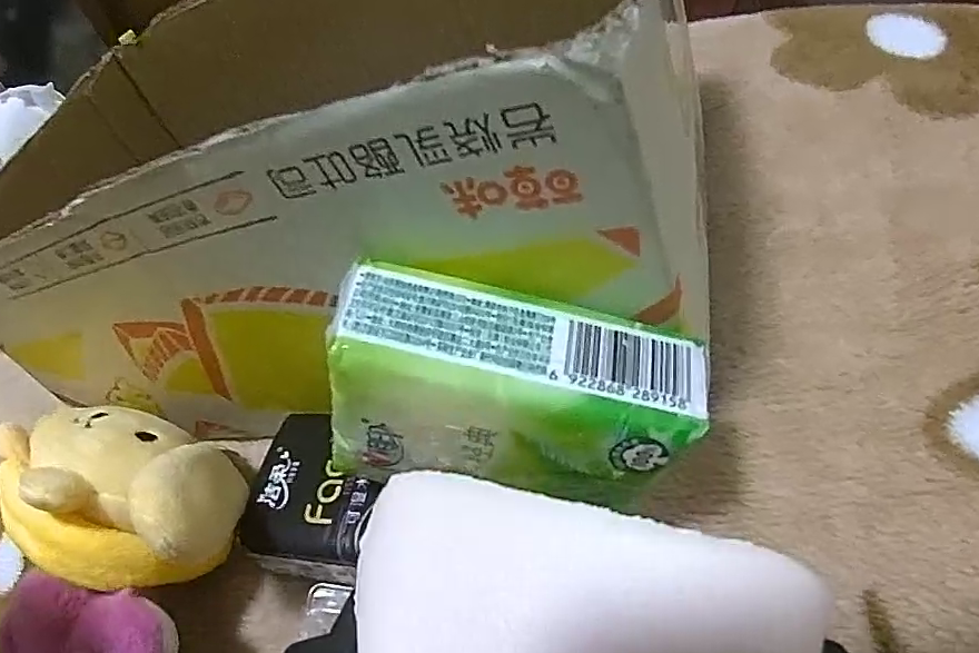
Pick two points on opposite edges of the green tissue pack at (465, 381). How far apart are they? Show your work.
Real size ~ 7.3 cm
Endpoints: (327, 362), (706, 415)
Size in the image = sqrt((706 - 327)**2 + (415 - 362)**2) = 383 px
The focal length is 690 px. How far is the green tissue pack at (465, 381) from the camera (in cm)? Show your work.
Depth = focal length * real size / size in the image = 690 * 7.3 / 383 = 13.2 cm
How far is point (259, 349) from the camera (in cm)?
16.9
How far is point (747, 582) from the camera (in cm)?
8.2
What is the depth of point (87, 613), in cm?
14.2
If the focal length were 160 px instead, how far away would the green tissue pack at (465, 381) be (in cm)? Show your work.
Depth = focal length * real size / size in the image = 160 * 7.3 / 383 = 3.0 cm
